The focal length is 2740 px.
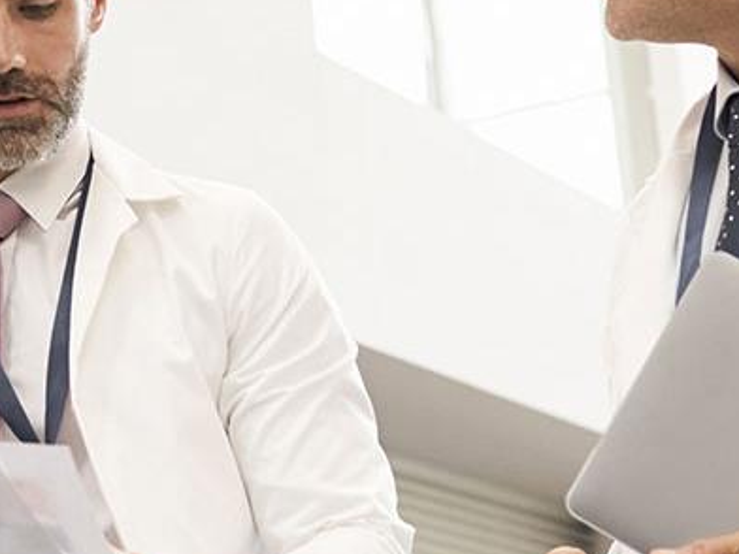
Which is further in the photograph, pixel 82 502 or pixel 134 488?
pixel 134 488

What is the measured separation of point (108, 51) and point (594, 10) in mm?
3024

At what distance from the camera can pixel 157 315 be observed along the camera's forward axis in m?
2.14

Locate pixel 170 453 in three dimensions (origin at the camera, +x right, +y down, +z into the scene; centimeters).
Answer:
(-15, 13, 208)

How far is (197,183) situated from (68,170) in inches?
4.5

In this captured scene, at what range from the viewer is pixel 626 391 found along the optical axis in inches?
69.1

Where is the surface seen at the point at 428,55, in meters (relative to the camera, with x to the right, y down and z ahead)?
(0.16, -0.61, 7.61)

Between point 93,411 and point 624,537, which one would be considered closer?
point 624,537

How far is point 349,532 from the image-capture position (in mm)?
2070

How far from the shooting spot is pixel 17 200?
7.20 ft

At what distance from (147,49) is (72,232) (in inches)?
127

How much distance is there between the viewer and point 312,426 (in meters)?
2.12

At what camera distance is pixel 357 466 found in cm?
211

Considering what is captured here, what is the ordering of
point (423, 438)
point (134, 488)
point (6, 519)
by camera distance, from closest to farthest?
point (6, 519) → point (134, 488) → point (423, 438)

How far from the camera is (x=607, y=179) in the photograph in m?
7.94

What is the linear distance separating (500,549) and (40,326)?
6041 millimetres

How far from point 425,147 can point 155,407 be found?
4.59m

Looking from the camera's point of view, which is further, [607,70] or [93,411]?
[607,70]

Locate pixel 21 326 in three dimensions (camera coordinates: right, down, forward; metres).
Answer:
(-0.27, 0.04, 2.15)

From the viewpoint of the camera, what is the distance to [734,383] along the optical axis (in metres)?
1.65

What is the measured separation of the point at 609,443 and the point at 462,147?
5.25m

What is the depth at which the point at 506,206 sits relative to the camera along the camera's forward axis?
7093 mm

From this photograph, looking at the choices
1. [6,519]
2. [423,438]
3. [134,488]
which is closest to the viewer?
[6,519]
